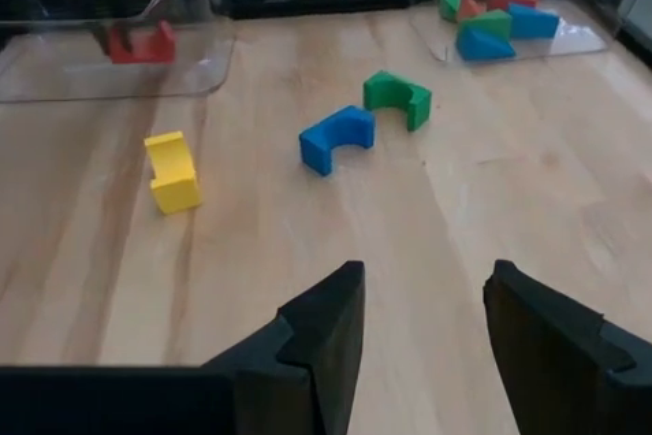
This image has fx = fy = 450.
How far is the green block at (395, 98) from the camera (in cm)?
42.5
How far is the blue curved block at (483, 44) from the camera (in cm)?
51.9
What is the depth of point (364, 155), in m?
0.391
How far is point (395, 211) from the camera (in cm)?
34.6
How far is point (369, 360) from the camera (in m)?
0.264
